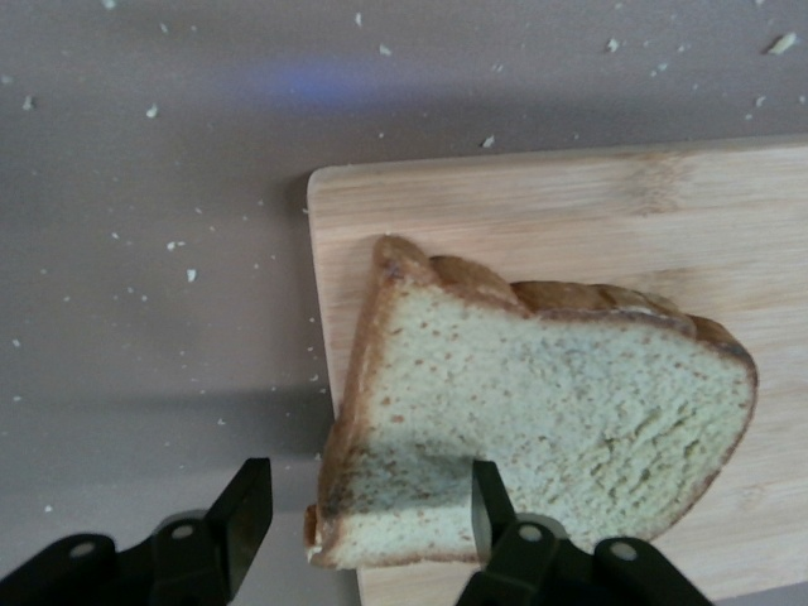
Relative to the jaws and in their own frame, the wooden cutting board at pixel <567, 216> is 5.7 cm right, 8.7 cm up and 1.4 cm back.
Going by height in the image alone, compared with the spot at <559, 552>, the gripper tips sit higher.
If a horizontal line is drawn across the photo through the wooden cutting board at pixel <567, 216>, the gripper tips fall below it.
